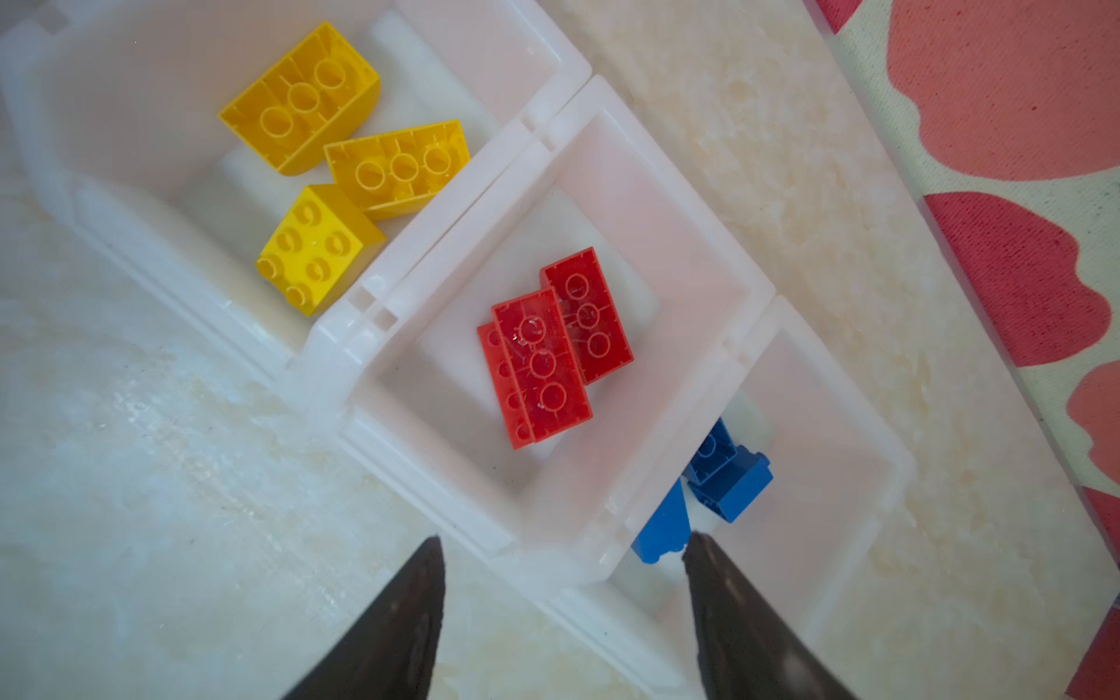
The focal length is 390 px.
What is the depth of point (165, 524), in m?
0.185
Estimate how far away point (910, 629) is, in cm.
30.9
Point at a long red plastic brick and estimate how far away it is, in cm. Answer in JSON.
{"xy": [597, 333], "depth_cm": 21.5}
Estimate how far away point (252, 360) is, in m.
0.165
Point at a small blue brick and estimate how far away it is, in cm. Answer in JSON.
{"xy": [667, 531], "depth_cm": 21.4}
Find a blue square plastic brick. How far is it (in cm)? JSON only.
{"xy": [713, 455], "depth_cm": 23.7}
